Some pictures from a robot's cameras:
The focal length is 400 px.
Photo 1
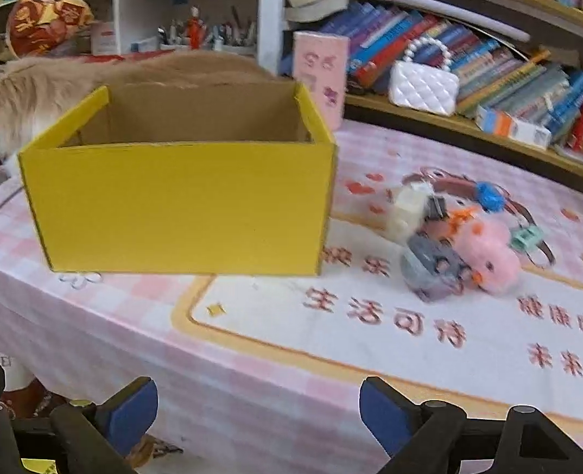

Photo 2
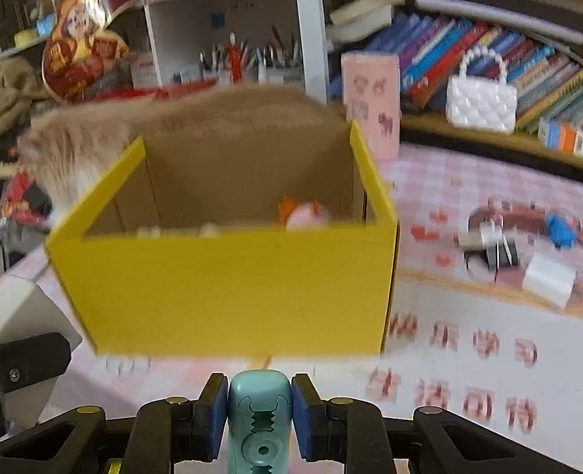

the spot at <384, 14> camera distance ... 24.4 inches
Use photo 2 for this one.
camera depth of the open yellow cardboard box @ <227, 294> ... 10.5 inches
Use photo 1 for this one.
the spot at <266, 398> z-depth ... 10.0 inches
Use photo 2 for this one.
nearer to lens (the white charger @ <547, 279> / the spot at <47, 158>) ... The white charger @ <547, 279>
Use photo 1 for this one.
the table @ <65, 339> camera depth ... 12.4 inches
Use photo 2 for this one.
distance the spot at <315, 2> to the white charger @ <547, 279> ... 21.8 inches
